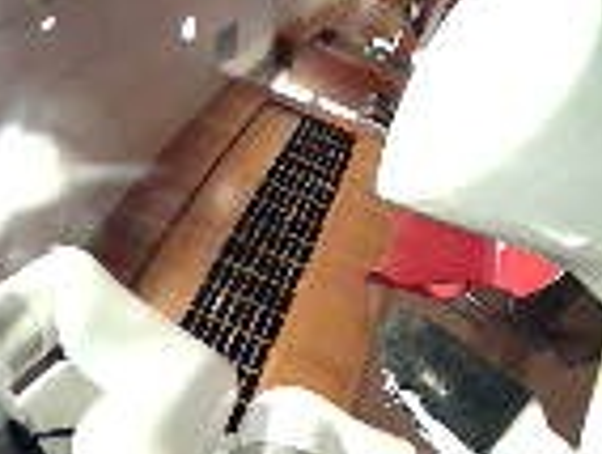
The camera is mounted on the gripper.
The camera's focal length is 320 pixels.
### Measure how much further back pixel x=112, y=201 is relative to pixel x=95, y=120. No need to be exact.
by 0.7 meters

### I want to know how far pixel x=86, y=231 is from the camera. No need to be exact.
Depth: 3.0 meters.

### Is pixel x=243, y=256 more remote from the camera than pixel x=273, y=371? Reply YES or NO.
YES.

### Give the depth of pixel x=158, y=231 relative to the camera. No need to be exact.
3.3 meters or so.

### how far away is pixel x=332, y=231 from the camera in this shot
No need to be exact.
Its depth is about 3.7 meters.

